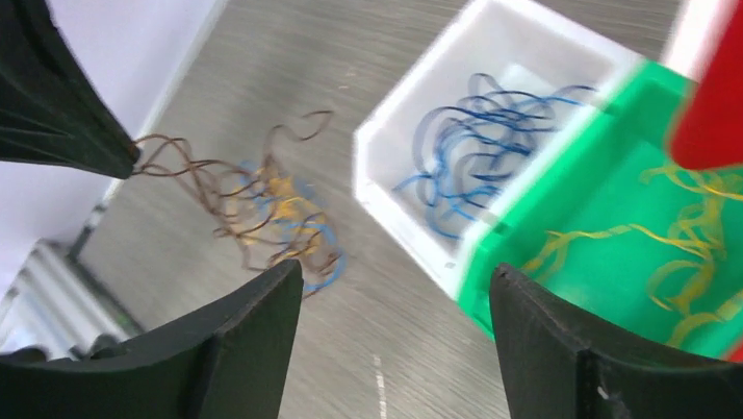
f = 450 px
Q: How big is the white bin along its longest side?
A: about 18.3 cm
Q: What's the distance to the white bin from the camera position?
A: about 33.4 cm
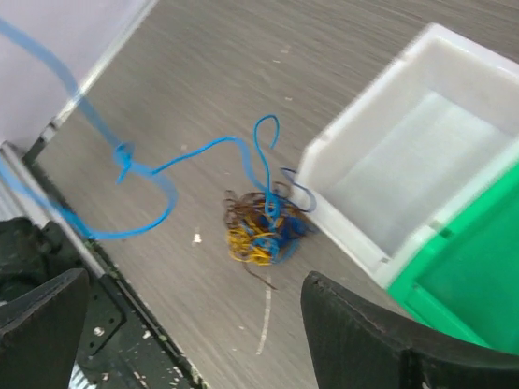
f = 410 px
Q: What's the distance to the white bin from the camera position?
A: about 36.8 cm
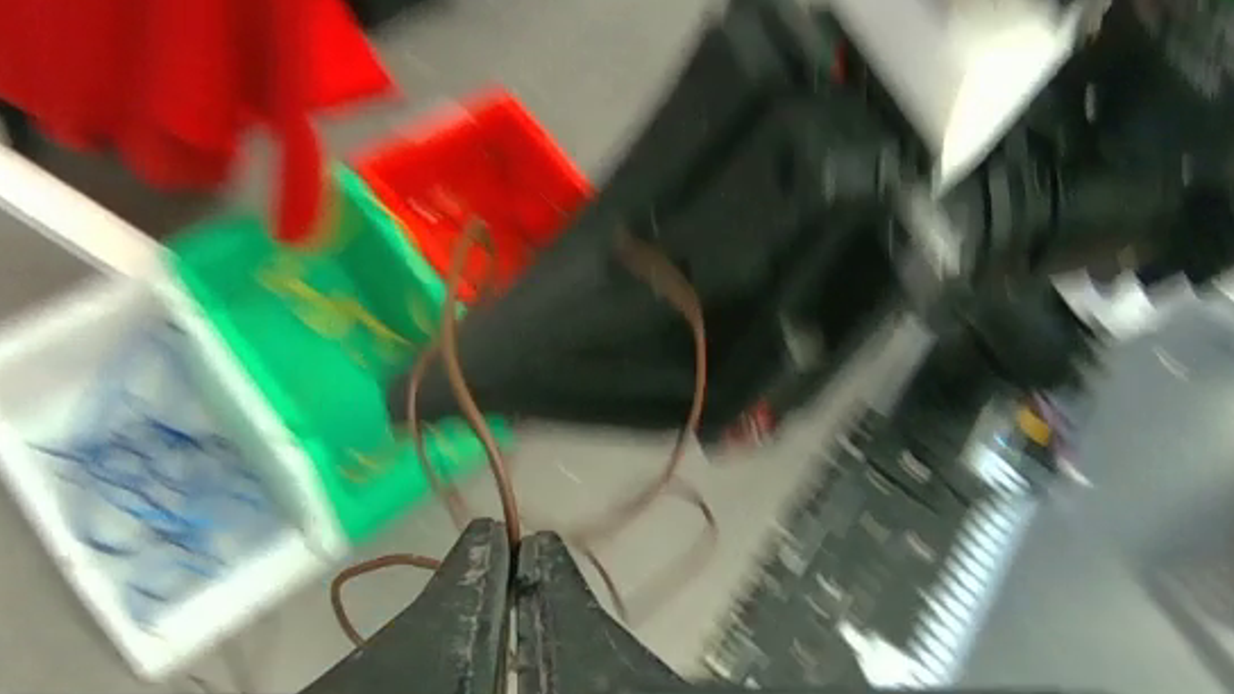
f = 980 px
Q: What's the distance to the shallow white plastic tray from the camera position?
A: about 50.3 cm
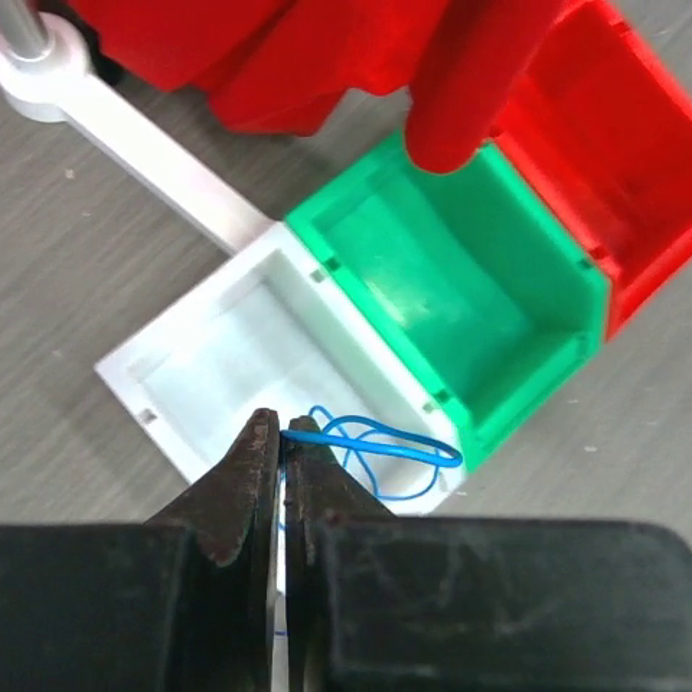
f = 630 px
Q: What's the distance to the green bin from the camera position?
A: about 41.3 cm
